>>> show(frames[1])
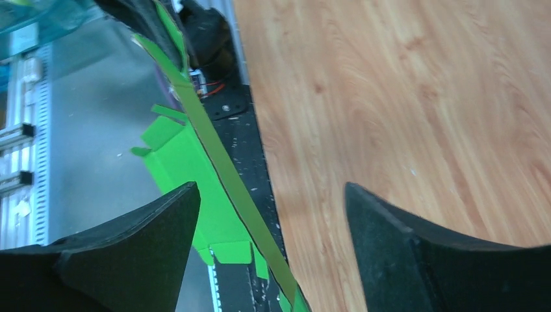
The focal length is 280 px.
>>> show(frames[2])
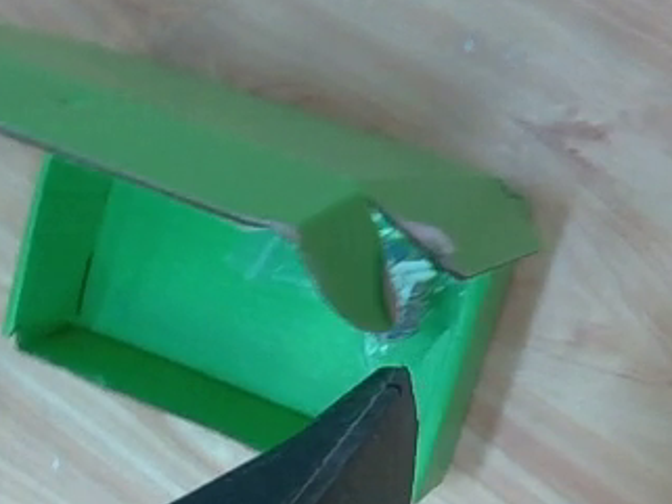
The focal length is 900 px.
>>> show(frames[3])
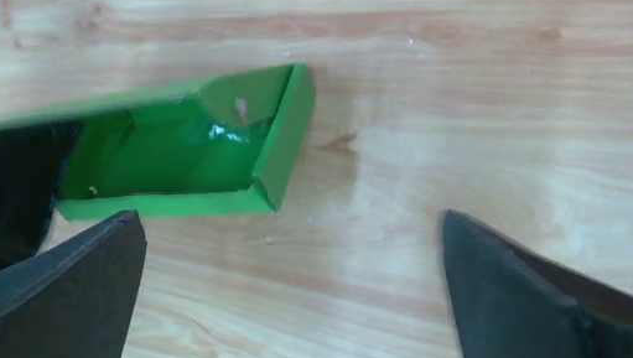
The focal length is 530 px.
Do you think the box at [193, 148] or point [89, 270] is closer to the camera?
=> Point [89, 270].
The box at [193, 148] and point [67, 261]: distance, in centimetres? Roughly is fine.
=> Around 18cm.
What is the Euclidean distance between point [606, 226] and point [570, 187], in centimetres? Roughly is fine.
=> Around 2cm.
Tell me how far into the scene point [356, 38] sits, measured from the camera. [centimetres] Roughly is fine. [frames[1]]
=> Around 47cm.
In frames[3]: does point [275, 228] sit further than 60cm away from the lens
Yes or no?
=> No.
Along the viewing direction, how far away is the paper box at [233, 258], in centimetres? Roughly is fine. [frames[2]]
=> Around 27cm.
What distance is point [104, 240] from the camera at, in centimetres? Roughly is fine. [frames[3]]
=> Around 12cm.
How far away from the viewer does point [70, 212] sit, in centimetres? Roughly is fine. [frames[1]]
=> Around 54cm.
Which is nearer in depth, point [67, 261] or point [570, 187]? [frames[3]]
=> Point [67, 261].
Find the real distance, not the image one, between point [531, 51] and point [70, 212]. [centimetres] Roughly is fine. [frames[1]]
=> Around 83cm.
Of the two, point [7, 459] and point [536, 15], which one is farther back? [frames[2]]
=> Point [7, 459].
